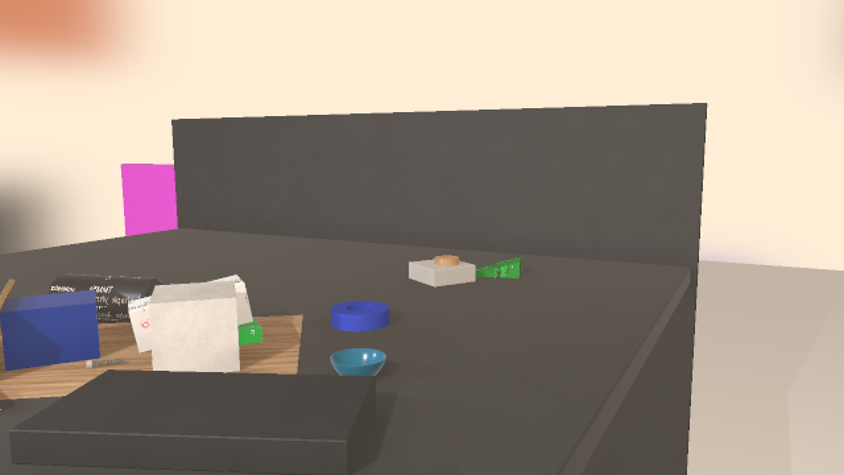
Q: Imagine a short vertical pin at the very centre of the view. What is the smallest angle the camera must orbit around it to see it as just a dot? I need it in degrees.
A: 82
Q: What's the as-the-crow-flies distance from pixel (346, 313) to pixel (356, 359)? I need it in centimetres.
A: 13.2
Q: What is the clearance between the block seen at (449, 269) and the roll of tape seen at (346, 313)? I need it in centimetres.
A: 18.4
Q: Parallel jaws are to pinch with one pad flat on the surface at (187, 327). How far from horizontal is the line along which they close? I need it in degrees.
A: 0
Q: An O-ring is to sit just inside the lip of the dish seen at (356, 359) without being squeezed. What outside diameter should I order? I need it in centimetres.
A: 4.9
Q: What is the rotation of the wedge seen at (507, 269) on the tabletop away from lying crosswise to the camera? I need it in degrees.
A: 12
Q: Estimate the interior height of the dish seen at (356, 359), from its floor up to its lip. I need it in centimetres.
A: 1.4
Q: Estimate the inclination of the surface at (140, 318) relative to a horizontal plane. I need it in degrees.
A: 90
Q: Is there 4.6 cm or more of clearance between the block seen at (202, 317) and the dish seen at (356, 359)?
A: yes
